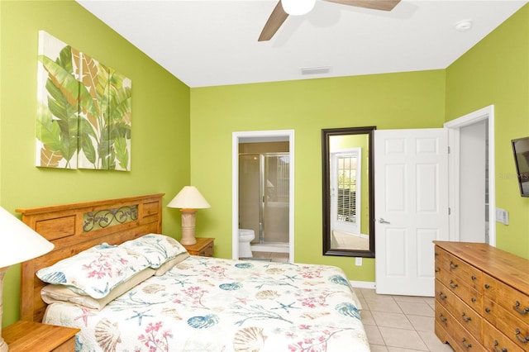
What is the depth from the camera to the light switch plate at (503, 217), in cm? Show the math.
Edge pixels: (502, 208), (502, 224)
Real span across the line of sight ≈ 12.7 cm
Span in pixels = 224 - 208 = 16 px
Focal length ≈ 270 px
Distance from the camera = focal length × real span / span in pixels = 270 × 12.7 / 16 = 214.3 cm
